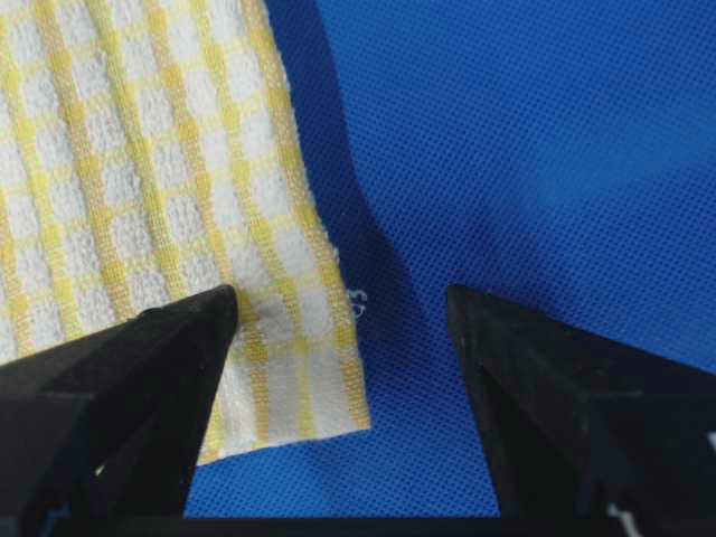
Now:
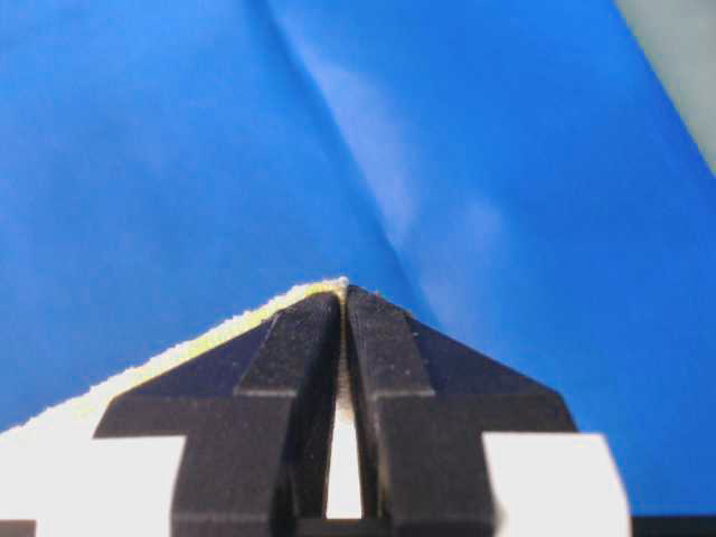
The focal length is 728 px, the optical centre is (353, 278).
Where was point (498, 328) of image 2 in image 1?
out of view
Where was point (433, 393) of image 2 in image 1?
on the gripper
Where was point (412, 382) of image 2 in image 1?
on the gripper
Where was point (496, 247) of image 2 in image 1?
out of view
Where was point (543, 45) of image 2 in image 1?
out of view
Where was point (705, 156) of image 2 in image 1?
out of view
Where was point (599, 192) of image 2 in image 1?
out of view
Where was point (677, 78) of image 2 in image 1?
out of view
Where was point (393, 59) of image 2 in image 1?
out of view
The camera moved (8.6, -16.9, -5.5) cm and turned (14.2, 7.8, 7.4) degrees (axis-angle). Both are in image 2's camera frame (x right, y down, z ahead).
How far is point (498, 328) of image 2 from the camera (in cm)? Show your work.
Match in image 1: out of view, so can't triangulate
Depth by eye ≈ 26.7 cm
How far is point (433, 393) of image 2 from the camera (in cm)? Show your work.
Match in image 1: it moves with the camera, so can't triangulate
Depth by eye ≈ 8.7 cm
